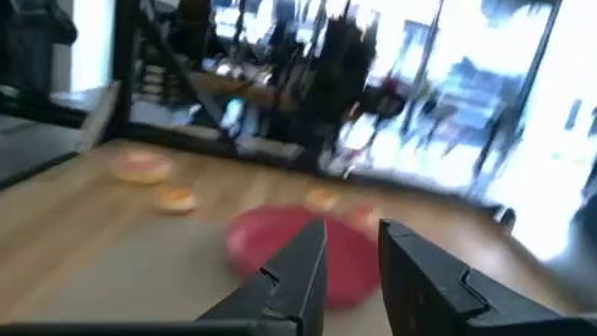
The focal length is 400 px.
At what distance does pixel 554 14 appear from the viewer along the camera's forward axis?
3.224 meters

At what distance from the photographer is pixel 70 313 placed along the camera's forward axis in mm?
324

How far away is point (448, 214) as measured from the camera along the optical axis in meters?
0.722

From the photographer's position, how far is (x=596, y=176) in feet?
10.272

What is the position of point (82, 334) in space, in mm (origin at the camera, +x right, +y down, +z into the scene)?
(-19, 14, 35)

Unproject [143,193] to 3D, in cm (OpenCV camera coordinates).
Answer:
(-21.2, 3.6, 56.0)

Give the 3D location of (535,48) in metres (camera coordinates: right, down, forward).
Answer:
(2.060, -1.043, 3.329)

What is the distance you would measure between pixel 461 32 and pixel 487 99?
651 mm

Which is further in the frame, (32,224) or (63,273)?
(32,224)

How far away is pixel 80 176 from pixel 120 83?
0.748 ft

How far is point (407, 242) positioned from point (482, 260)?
54.7cm

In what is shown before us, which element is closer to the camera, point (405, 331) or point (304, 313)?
point (304, 313)

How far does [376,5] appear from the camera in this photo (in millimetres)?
3423

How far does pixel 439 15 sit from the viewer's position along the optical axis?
3.347m

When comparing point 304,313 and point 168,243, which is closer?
point 304,313

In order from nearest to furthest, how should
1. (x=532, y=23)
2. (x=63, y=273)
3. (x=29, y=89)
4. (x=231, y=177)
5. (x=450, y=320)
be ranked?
1. (x=450, y=320)
2. (x=63, y=273)
3. (x=231, y=177)
4. (x=29, y=89)
5. (x=532, y=23)

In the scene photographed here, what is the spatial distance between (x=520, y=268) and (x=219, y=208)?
447mm

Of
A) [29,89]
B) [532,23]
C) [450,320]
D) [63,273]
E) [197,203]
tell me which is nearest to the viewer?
[450,320]

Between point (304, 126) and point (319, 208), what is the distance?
0.190 meters

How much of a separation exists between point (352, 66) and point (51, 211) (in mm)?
448

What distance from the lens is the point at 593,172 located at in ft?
10.355

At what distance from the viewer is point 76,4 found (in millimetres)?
3282

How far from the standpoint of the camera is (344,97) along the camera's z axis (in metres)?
0.617
